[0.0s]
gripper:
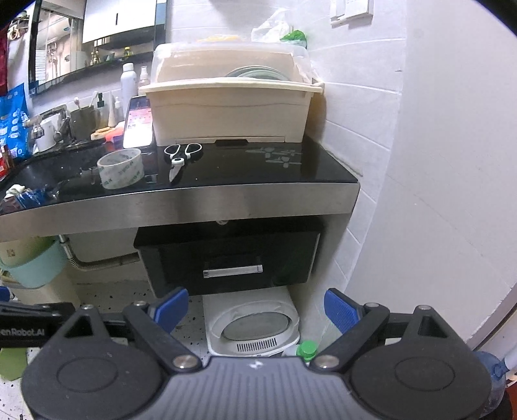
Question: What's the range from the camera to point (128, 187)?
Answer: Its depth is about 14.1 in.

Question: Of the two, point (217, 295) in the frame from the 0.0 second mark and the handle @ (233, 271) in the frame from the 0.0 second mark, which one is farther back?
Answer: I'd go with point (217, 295) in the frame from the 0.0 second mark.

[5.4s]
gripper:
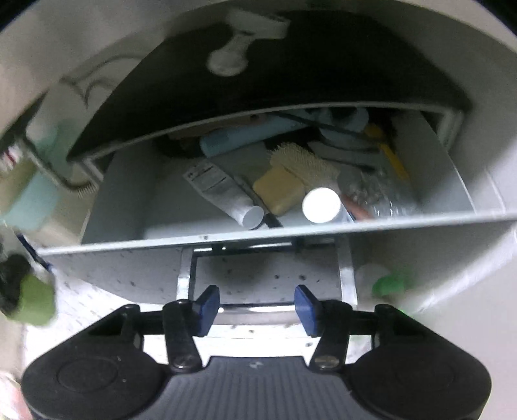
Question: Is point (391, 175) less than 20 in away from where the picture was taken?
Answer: Yes.

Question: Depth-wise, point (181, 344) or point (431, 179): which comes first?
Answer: Point (181, 344), it seems.

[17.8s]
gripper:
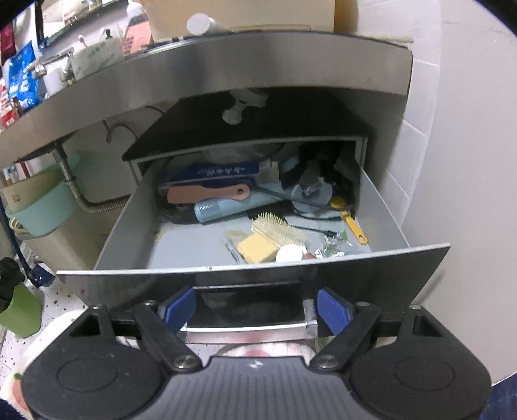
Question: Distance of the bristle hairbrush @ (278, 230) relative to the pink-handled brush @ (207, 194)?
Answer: About 5.9 in apart.

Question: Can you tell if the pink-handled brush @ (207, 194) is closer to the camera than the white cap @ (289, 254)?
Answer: No.

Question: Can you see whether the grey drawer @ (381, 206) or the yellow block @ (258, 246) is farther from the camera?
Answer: It's the yellow block.

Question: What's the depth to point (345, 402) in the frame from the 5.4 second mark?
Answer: Roughly 1.6 in from the viewpoint.

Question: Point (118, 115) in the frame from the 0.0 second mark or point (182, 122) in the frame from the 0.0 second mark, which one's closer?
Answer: Point (182, 122) in the frame from the 0.0 second mark.

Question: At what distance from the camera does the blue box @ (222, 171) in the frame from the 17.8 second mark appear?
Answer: The depth is 17.9 in.

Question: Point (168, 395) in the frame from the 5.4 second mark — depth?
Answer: Depth: 1.6 in.

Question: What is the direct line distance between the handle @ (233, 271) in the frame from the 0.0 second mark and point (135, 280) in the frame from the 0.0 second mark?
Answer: roughly 33.0 in

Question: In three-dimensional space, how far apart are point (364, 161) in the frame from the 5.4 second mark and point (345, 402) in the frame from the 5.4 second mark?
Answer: Somewhere around 12.9 in.

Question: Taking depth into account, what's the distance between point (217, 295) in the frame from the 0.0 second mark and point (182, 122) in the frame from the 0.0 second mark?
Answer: Approximately 20.6 in.

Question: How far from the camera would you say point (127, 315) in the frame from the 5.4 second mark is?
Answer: About 3.0 in from the camera.

